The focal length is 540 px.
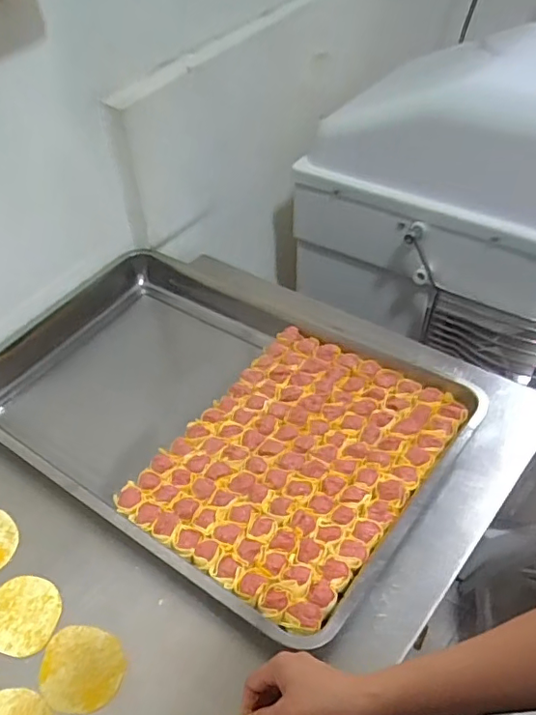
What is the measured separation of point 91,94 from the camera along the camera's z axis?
785 millimetres

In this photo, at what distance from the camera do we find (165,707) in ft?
1.465

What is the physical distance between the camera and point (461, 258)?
894 millimetres

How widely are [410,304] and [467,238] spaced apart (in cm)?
15.4

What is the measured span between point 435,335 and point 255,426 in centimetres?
47.0

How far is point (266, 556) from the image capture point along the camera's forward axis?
523 mm

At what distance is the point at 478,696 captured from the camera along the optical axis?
340 millimetres

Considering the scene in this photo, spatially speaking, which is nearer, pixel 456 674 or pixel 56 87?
pixel 456 674

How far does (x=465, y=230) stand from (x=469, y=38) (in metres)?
0.336

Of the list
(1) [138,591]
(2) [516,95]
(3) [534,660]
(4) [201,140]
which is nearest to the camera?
(3) [534,660]

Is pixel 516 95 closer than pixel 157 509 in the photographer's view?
No

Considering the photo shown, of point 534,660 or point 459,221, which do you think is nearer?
point 534,660

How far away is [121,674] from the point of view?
0.463m

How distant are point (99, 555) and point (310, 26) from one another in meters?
0.858

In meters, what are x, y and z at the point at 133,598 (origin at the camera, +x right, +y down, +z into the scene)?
(-0.141, 0.254, 0.517)

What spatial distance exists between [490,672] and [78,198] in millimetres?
768

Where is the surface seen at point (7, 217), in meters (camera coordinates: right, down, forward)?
(-0.343, -0.171, 0.741)

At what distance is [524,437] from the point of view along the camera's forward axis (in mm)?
676

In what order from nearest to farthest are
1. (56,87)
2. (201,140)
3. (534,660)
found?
1. (534,660)
2. (56,87)
3. (201,140)

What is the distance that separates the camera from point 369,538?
540mm

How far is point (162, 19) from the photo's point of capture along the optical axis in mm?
902

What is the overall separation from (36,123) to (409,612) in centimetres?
72.9

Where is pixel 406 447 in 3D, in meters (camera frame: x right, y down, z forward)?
(0.156, 0.110, 0.622)
